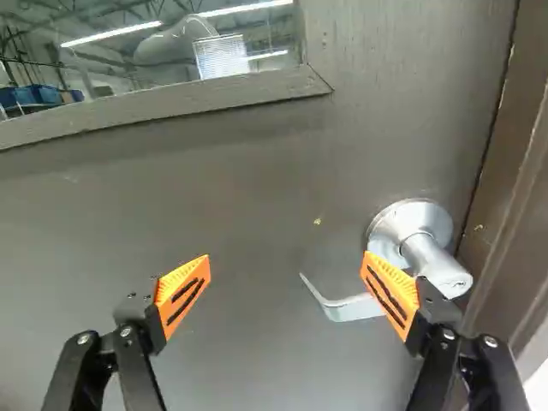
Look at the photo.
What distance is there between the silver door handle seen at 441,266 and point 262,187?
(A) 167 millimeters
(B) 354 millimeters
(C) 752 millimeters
A
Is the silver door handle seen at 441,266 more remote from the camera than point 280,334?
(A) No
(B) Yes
A
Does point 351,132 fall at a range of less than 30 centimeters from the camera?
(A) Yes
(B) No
A
